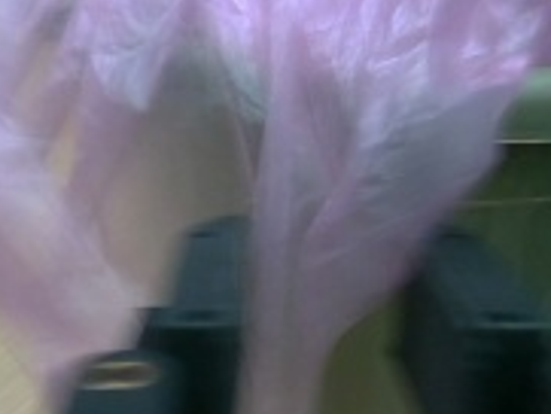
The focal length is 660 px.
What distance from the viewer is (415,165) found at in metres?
0.098

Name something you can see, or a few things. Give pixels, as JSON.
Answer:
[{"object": "bag", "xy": [232, 53]}]

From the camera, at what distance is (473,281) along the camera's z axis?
8.8 cm

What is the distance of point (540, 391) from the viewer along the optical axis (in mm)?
75

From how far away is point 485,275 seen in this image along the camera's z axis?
0.294 ft

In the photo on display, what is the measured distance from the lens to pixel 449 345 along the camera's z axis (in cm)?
8.2

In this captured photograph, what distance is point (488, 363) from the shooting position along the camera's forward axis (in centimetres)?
7.7

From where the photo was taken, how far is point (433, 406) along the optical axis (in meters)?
0.086
